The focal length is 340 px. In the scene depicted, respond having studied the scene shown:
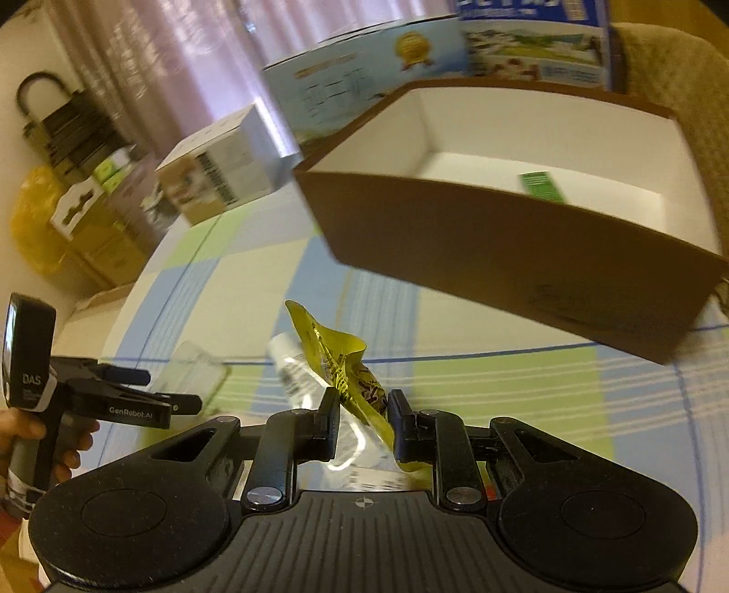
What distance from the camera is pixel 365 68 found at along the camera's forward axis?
1.184ft

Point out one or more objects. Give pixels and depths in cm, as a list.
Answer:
- checked cloth (478,319): 27.3 cm
- open brown box (500,256): 22.0 cm

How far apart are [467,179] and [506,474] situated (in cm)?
39.4

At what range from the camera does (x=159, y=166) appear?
0.470 meters

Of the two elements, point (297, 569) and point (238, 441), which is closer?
point (297, 569)

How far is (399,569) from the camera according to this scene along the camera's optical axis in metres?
0.040

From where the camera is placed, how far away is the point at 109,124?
4.194ft

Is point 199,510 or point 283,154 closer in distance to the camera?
point 199,510

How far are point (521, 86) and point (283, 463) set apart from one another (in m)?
0.423

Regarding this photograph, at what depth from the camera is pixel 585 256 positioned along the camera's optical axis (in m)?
0.174

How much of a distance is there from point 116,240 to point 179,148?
2.298ft

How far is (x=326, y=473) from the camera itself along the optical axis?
23.0 centimetres

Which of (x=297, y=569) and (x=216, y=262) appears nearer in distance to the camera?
(x=297, y=569)

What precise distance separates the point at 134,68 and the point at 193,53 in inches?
14.18

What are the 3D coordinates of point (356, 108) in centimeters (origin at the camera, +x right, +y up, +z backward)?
(-1.1, 28.5, -40.9)

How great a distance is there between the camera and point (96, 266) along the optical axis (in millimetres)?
1026

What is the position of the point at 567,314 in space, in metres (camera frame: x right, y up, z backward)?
(0.151, 0.001, -0.224)

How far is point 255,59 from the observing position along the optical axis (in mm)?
1041
